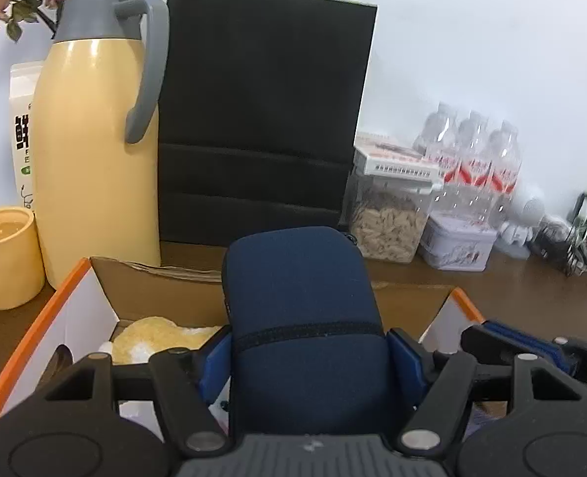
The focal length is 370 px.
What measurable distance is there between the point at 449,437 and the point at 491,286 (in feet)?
1.581

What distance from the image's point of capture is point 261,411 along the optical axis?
12.0 centimetres

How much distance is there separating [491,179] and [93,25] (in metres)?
0.579

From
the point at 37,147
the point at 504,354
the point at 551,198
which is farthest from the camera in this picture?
the point at 551,198

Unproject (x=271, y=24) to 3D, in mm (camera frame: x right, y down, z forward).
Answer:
(-29, -248, 375)

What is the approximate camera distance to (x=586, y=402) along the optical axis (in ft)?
0.185

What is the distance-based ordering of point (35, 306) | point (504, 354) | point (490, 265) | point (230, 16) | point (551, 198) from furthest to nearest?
1. point (551, 198)
2. point (490, 265)
3. point (230, 16)
4. point (35, 306)
5. point (504, 354)

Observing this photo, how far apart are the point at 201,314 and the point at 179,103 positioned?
255 millimetres

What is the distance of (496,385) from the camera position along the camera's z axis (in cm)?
8.4

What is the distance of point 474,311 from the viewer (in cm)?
27.6

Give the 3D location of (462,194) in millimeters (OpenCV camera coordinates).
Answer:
(267, -70, 539)

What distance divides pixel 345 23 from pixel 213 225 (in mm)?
297

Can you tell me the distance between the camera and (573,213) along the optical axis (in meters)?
0.620

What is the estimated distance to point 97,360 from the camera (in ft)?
0.291

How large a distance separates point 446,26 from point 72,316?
0.606 metres

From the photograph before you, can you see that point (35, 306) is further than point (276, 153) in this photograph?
No

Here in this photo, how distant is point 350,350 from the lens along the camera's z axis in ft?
0.424

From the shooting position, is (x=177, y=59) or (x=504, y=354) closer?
(x=504, y=354)

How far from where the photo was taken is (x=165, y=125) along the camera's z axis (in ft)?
1.365

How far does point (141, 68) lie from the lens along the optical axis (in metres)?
0.288

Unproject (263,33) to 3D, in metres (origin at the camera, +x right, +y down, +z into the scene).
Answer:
(-0.037, -0.237, 0.380)

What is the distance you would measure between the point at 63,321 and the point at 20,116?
0.870ft

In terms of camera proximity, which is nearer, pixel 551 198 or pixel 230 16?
pixel 230 16
